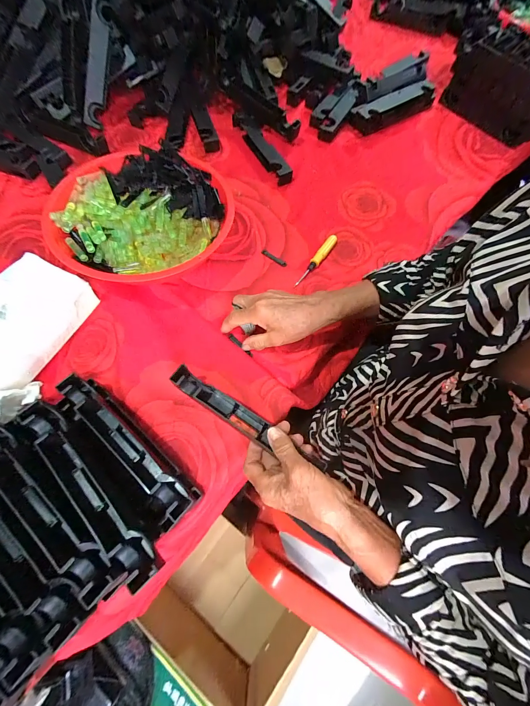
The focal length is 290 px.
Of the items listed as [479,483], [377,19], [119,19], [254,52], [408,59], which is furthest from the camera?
[377,19]

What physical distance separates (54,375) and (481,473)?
45.1 centimetres

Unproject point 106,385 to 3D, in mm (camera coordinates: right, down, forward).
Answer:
(-206, 42, 380)

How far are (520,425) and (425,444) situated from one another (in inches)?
2.41

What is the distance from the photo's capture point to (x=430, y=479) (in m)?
0.198

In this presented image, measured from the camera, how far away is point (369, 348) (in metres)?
0.493

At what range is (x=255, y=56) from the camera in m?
0.606

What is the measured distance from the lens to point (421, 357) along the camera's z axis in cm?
24.3

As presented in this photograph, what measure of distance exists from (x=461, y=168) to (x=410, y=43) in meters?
0.484

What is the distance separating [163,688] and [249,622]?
0.218m

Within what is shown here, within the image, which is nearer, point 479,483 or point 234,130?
point 479,483

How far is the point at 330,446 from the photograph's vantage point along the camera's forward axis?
39.2cm

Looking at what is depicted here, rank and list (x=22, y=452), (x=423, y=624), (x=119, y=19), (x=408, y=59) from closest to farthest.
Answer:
(x=423, y=624) < (x=22, y=452) < (x=119, y=19) < (x=408, y=59)

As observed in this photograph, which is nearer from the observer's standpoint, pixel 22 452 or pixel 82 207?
pixel 22 452

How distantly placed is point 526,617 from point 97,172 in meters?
0.624

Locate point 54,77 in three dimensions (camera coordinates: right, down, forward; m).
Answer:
(-0.394, -0.515, 0.546)

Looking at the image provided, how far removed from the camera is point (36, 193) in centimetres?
50.6

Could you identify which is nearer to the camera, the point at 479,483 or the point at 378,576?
the point at 479,483

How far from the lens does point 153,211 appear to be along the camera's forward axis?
1.437ft

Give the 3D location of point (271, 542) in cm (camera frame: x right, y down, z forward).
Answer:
(0.9, 28.0, 43.3)

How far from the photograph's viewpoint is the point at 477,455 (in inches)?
6.80

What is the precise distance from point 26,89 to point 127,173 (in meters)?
0.376

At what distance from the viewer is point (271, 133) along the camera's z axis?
1.943 feet
